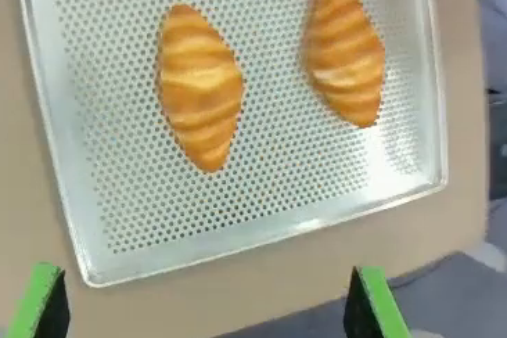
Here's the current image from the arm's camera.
**Question:** Can you estimate how long the bread @ (200, 74) is, in millimetres?
**Answer:** I'd guess 132 mm.

**Question:** Is the width of the bread @ (200, 74) above 40 mm? (yes/no)
**Answer:** yes

**Question:** how far is it the perforated metal tray @ (147, 215) to the bread @ (200, 74)
[millimetres]
**Answer:** Somewhere around 144 mm.

**Question:** The bread @ (200, 74) — depth, in millimetres?
**Answer:** Close to 404 mm.

